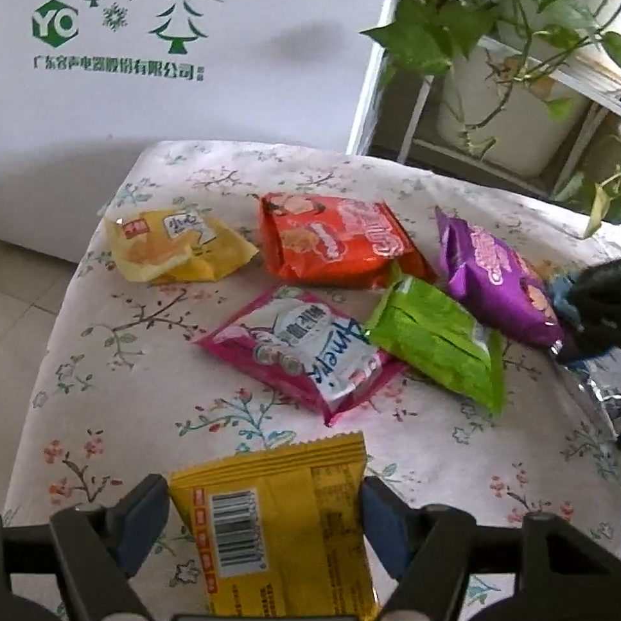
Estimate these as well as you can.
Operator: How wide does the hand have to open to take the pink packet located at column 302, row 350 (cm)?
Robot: About 7.8cm
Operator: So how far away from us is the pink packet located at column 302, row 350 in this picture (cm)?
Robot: About 22.3cm
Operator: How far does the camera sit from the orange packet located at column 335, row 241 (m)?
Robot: About 0.260m
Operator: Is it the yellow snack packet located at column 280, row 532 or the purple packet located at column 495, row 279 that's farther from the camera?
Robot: The purple packet
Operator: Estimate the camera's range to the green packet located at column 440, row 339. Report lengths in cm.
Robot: About 23.4cm
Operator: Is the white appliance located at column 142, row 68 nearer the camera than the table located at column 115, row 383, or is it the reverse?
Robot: The table
